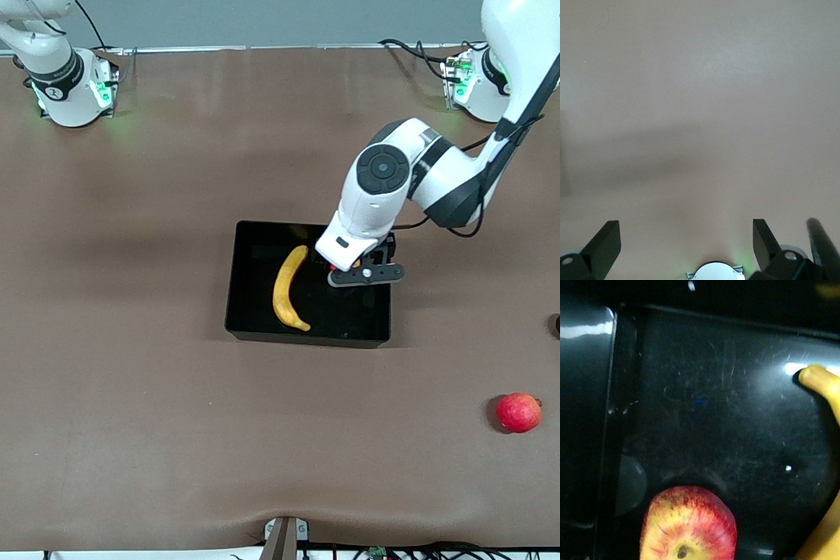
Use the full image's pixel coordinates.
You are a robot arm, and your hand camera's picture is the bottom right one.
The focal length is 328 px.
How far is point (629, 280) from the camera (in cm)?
20.0
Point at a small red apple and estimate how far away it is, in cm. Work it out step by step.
Location: (688, 540)
Opposite edges: (640, 541), (736, 541)
Size in the image = 736 - 640 = 96 px
Physical size ≈ 6.2 cm
Depth = focal length × physical size / size in the image = 328 × 6.2 / 96 = 21.2 cm
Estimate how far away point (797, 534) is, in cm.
27.4
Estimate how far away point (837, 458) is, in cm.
26.2
